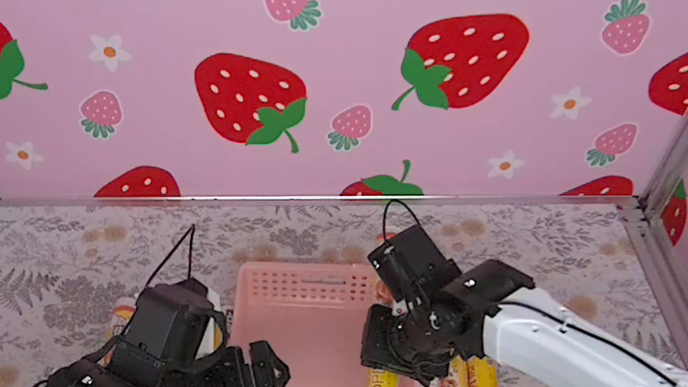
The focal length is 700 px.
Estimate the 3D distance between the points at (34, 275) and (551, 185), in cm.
91.0
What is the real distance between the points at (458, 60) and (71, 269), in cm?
69.3
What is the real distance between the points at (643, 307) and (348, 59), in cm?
59.7
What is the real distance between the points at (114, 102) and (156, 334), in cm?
63.7
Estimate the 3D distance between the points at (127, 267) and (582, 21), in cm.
78.7
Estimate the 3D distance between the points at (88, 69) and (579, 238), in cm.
84.4
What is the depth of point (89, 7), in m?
0.99
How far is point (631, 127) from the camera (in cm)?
116.6
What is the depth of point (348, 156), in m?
1.20
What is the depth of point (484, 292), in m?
0.62
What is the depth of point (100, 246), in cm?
117.7
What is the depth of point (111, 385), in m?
0.56
